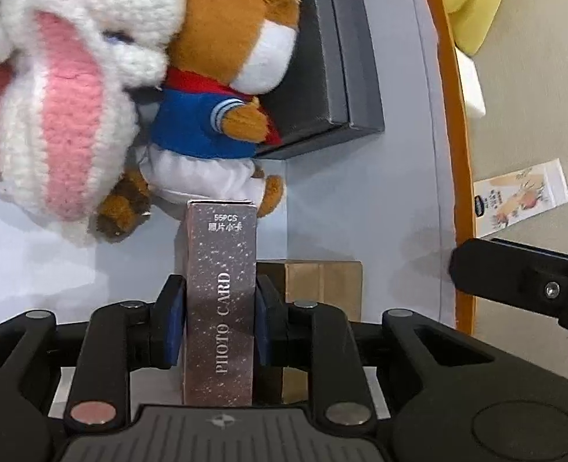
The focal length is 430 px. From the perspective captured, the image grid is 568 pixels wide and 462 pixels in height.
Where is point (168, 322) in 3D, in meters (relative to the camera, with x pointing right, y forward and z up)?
(-0.029, 0.106, -0.024)

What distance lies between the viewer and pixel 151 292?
0.198 meters

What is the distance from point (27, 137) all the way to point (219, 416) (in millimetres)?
109

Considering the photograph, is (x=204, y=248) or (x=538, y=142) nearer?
(x=204, y=248)

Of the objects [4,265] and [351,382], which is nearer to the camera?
[351,382]

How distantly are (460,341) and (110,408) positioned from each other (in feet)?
0.228

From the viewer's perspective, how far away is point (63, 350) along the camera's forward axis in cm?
8.6

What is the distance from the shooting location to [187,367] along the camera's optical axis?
128 mm

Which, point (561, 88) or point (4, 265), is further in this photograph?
point (561, 88)

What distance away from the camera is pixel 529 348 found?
356 millimetres

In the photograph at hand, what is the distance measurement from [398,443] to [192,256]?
3.36 inches

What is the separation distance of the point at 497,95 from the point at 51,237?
46.2 centimetres

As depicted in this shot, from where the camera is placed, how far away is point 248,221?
13.0 centimetres

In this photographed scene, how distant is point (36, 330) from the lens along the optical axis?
0.268 ft

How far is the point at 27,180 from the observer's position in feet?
0.410

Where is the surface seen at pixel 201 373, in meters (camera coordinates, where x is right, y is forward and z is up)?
(-0.025, 0.129, -0.046)

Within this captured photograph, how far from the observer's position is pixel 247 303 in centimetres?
13.1
